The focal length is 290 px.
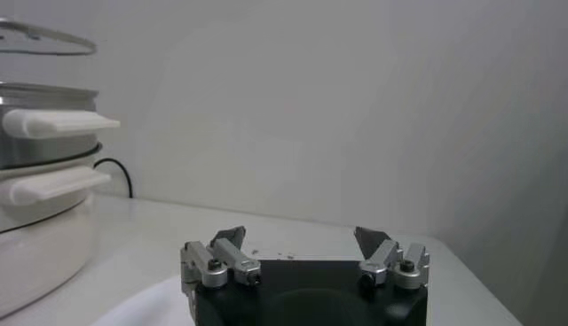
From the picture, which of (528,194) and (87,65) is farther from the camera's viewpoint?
(87,65)

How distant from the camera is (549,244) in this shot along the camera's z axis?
55.1 centimetres

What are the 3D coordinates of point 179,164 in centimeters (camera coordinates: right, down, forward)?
(-22.4, 0.0, 60.3)

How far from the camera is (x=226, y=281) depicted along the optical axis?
5.69 inches

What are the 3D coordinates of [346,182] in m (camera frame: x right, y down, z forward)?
(0.116, 0.035, 0.572)

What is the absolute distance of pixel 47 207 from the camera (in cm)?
29.7

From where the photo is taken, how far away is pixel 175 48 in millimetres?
561

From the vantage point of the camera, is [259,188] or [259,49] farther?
[259,188]

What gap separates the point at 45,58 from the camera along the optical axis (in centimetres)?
59.3

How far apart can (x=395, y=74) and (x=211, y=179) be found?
0.41 m

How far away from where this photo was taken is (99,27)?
569 millimetres

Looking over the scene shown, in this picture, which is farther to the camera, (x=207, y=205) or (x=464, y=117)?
(x=207, y=205)

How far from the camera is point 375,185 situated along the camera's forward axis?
0.57 meters

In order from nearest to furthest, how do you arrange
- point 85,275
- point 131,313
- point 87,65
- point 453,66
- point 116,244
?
point 131,313
point 85,275
point 116,244
point 453,66
point 87,65

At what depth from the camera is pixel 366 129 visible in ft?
1.80

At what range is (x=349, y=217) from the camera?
1.919 ft

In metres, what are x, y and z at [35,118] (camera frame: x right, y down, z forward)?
(-0.214, -0.039, 0.245)

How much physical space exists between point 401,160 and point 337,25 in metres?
0.28

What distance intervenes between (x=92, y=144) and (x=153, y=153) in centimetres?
25.5

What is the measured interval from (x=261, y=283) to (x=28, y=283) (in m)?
0.29

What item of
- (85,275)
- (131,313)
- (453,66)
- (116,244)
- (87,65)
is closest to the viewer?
(131,313)

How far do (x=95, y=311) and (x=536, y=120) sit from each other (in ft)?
2.35

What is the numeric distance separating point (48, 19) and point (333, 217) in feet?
2.28
